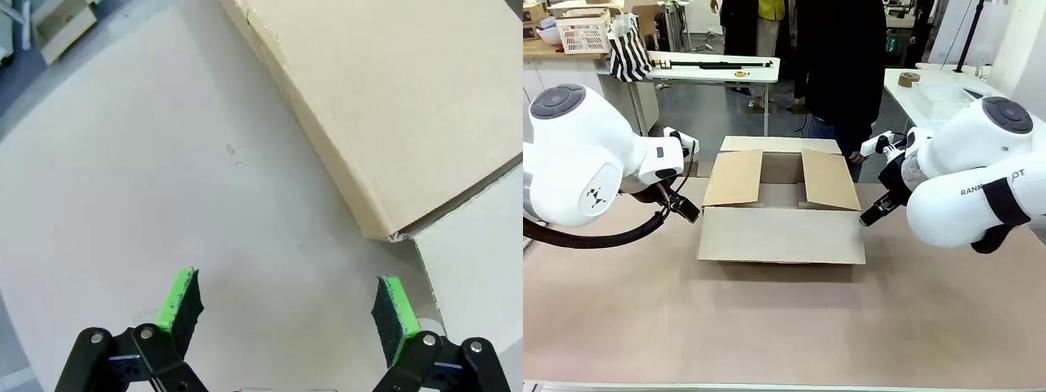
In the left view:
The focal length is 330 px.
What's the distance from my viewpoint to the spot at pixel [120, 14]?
1.084 meters

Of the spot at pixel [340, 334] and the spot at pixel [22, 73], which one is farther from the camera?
the spot at pixel [22, 73]

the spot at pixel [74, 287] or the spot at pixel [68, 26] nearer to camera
the spot at pixel [74, 287]

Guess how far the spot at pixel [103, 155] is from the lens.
0.267 meters

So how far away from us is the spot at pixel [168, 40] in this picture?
0.275 meters

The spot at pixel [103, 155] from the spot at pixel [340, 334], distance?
0.249 meters

